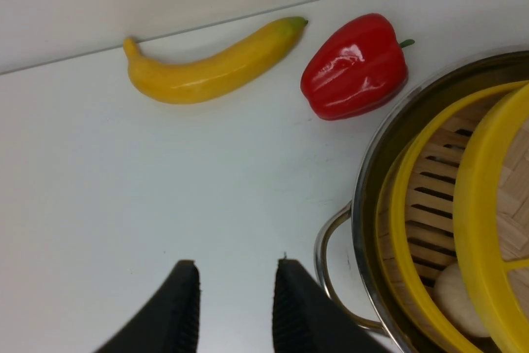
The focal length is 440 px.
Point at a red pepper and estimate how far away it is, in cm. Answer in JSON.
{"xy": [354, 77], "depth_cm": 36.8}
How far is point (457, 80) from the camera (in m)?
0.347
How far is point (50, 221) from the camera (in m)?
0.445
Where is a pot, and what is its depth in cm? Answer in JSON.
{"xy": [506, 65], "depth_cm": 34.3}
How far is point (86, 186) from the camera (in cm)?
44.8
